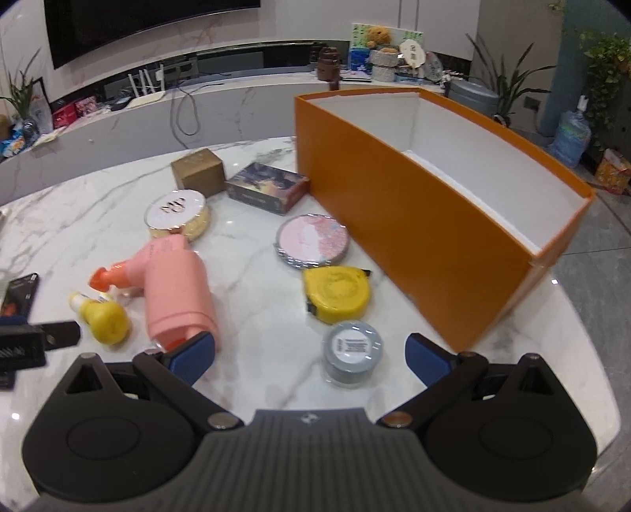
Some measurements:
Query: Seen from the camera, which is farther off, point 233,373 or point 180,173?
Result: point 180,173
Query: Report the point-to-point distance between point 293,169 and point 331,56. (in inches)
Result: 41.1
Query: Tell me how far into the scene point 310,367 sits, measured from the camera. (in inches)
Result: 8.2
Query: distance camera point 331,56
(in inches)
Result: 42.2
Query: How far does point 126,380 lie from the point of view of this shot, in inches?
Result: 2.9
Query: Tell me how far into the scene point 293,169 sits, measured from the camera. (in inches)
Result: 15.7
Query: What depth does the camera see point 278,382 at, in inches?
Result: 7.9
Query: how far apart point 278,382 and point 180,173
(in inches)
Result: 10.6
